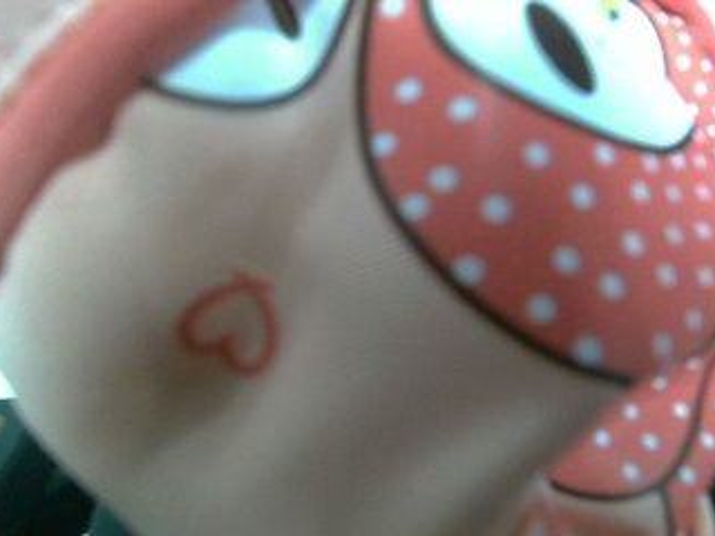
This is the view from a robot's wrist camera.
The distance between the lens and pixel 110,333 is 2.1 in.
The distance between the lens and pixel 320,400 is 2.1 in.
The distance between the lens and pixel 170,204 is 2.1 in.
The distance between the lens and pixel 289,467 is 2.1 in.
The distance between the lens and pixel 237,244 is 2.1 in.
